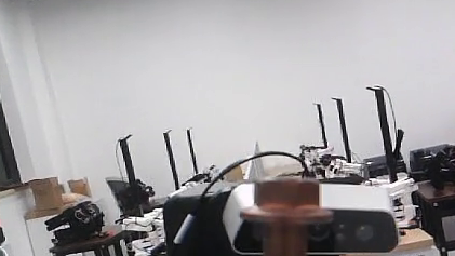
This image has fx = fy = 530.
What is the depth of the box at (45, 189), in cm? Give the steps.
Actual size ≈ 27.0 cm
Edge pixels: (44, 178), (48, 209)
Size in pixels = sqrt((48 - 44)^2 + (209 - 178)^2) = 31 px
Depth = focal length * actual size / size in pixels = 530 * 27.0 / 31 = 461.6 cm
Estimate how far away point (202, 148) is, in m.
5.063
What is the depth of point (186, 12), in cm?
492.1
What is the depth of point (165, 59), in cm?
499.9
